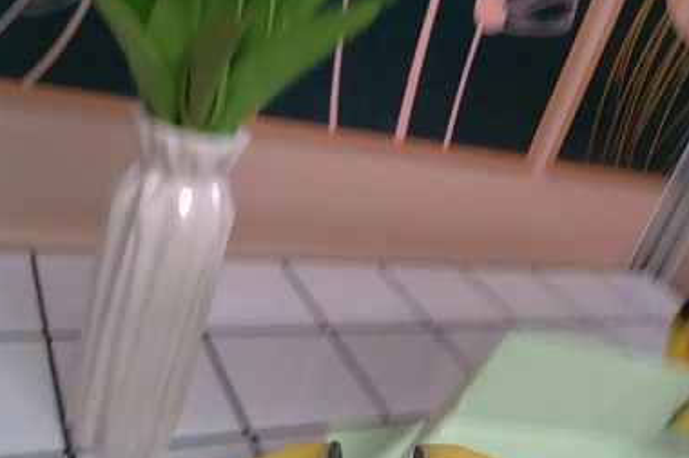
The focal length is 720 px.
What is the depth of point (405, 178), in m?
0.69
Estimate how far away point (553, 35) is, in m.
0.69
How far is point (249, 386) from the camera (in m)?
0.46
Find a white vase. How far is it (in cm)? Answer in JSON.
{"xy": [173, 210], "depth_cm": 31.2}
